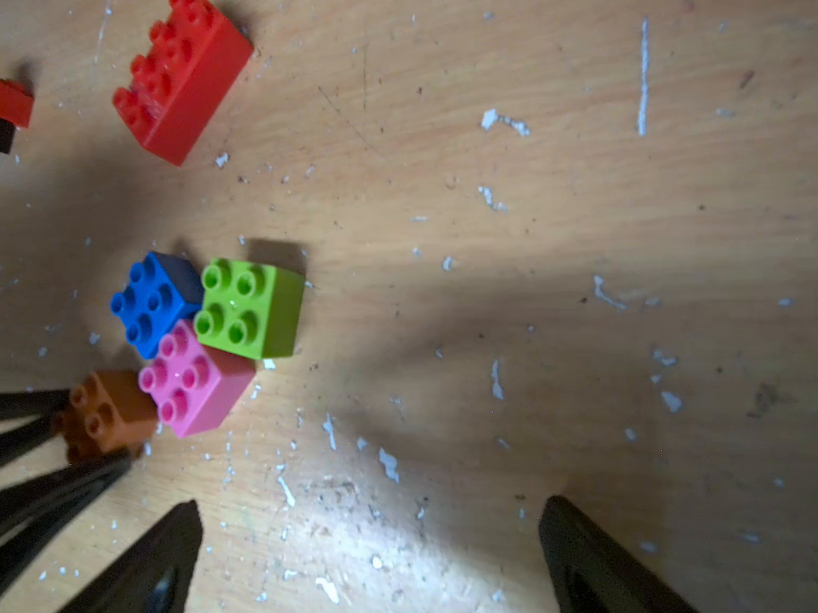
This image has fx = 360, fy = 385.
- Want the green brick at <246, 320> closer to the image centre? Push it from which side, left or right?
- left
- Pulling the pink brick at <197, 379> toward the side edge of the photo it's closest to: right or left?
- left
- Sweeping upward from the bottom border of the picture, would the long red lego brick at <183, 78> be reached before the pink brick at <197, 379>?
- no
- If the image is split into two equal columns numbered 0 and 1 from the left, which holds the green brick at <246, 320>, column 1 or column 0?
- column 0
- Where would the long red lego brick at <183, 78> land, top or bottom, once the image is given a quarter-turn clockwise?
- top
